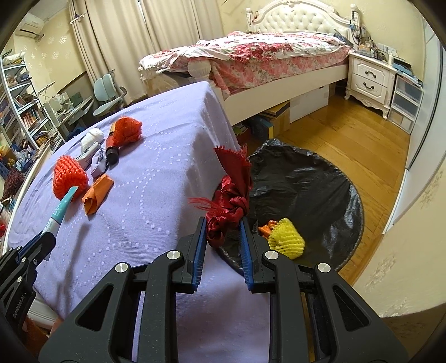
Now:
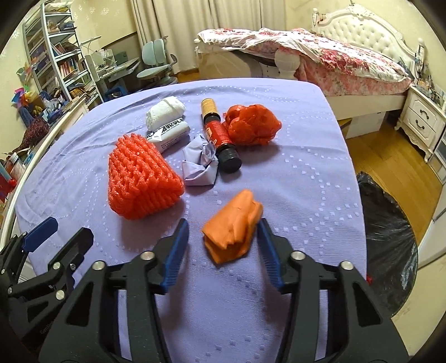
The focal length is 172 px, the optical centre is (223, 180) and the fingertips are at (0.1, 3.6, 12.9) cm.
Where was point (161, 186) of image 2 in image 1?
[73, 176]
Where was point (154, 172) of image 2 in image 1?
[69, 169]
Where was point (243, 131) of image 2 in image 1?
[117, 136]
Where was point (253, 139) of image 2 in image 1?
[124, 139]
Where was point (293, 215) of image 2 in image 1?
[134, 174]
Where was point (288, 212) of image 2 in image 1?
[132, 173]
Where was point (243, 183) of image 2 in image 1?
[117, 166]
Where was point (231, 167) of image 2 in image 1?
[114, 160]
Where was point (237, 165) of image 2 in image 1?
[116, 158]
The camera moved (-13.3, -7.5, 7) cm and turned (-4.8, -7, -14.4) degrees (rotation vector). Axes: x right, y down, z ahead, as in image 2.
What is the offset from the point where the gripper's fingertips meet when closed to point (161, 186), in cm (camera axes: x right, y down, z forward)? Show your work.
Same point in image 1: (73, 176)
Lens distortion: too large to triangulate
Estimated depth: about 12.4 cm
Right of the camera: about -4.7 cm
Down from the camera: about 0.5 cm
Offset = (right, down, depth) - fingertips = (-4.7, 0.5, 12.4) - (0.1, 3.6, 12.9) = (-4.8, -3.1, -0.5) cm
Between the fingers? no
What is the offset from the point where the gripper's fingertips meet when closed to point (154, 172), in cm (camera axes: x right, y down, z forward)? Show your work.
Same point in image 1: (69, 169)
Lens distortion: too large to triangulate
Estimated depth: about 12.1 cm
Right of the camera: about -5.1 cm
Down from the camera: about -0.6 cm
Offset = (right, down, depth) - fingertips = (-5.1, -0.6, 12.1) - (0.1, 3.6, 12.9) = (-5.2, -4.2, -0.8) cm
Between the fingers? no
